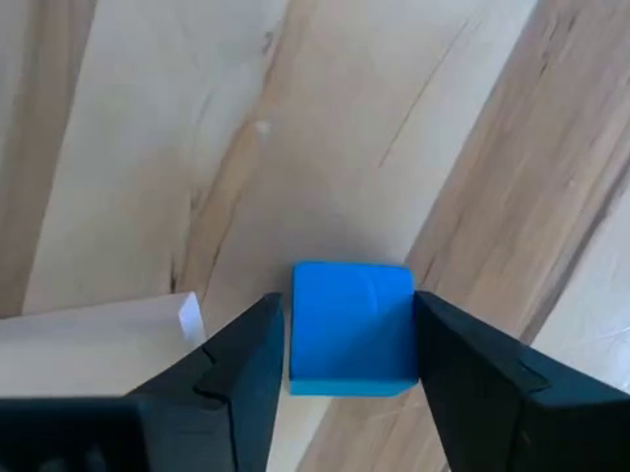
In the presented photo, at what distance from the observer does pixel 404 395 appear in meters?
0.131

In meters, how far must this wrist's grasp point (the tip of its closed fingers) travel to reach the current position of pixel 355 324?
0.009

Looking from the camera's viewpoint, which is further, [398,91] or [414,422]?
[414,422]

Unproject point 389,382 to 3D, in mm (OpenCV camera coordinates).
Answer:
(17, 34, 98)

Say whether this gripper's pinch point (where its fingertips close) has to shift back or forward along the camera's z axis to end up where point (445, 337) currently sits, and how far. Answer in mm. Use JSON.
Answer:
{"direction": "back", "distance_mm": 25}

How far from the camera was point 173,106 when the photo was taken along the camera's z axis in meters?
0.104

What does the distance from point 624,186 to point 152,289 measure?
131mm

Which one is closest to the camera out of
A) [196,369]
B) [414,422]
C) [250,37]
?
[196,369]

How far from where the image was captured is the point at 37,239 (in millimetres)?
114

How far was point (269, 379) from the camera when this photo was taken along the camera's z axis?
8.3cm

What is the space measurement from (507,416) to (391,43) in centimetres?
8.1

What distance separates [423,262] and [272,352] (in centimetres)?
5.3

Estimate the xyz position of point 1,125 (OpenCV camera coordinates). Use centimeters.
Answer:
(-7.8, -2.8, 10.4)

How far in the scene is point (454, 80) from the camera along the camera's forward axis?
102mm

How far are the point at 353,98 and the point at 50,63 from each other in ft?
0.240

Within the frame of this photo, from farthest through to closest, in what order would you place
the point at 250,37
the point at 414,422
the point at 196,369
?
the point at 414,422 → the point at 250,37 → the point at 196,369

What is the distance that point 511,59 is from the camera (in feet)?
0.332

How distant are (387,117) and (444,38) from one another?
0.85 inches

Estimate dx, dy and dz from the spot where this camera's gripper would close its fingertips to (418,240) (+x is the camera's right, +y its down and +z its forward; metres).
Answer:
(0.019, -0.018, 0.007)

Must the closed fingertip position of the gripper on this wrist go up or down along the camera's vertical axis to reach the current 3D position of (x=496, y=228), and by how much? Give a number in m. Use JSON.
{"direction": "up", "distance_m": 0.021}

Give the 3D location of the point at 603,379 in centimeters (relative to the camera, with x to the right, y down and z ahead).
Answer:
(8.9, 4.5, 13.1)

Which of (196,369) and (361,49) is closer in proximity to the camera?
(196,369)

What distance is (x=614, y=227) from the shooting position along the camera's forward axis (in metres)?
0.115

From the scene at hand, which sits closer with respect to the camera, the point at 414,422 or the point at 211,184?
the point at 211,184

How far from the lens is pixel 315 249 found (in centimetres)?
11.6

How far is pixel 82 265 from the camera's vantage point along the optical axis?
117 mm

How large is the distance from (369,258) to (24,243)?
95mm
